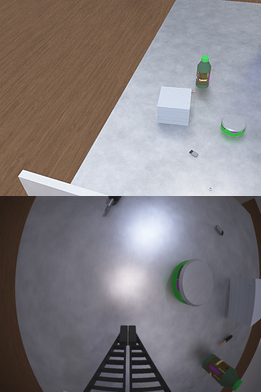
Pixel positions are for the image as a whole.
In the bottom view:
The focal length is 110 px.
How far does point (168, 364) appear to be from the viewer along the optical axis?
0.225 metres

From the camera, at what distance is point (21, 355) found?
84.7cm

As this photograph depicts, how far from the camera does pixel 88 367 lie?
19.7cm

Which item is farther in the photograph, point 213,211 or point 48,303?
point 213,211

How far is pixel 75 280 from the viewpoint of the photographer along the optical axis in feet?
0.578

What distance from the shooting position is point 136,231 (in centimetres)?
18.1

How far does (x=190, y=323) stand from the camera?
0.717ft

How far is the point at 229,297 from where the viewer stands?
231 millimetres

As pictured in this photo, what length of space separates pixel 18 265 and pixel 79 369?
25.7 centimetres

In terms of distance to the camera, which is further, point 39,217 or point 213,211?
point 213,211

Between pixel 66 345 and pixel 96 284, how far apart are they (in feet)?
0.447

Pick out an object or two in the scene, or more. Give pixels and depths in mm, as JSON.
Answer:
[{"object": "box", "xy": [244, 301], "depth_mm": 180}, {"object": "screwdriver", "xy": [112, 199], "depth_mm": 153}, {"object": "bottle", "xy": [222, 372], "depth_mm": 174}, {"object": "can", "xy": [192, 282], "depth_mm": 170}, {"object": "plug", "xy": [219, 229], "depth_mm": 200}]

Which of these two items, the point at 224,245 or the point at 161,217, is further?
the point at 224,245

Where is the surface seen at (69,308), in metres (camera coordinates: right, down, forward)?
(-0.107, 0.026, 0.180)

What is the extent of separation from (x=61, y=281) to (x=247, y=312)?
1.340ft

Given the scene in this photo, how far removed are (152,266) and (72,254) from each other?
0.457ft

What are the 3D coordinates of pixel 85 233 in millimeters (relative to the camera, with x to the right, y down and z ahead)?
(-77, -104, 169)

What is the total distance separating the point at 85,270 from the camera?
0.177m
